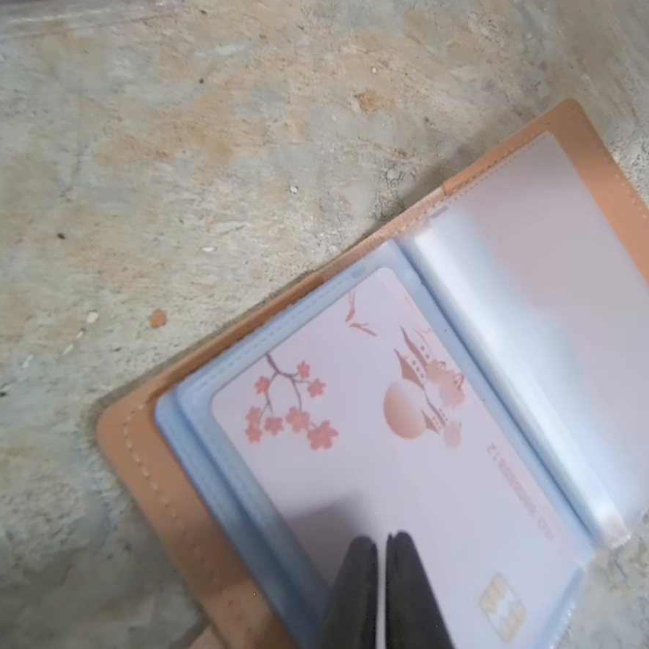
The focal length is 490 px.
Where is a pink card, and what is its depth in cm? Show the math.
Pixel: (372, 445)
Edges: (319, 571), (507, 437)
Size in the image = sqrt((507 - 319)^2 + (571 - 437)^2) = 231 px
Actual size: about 5.1 cm
Depth = focal length * actual size / size in the image = 490 * 5.1 / 231 = 10.8 cm
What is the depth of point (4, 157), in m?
0.097
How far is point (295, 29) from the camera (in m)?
0.138
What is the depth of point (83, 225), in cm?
9.9
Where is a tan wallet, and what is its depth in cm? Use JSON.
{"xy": [246, 639], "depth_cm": 8.6}
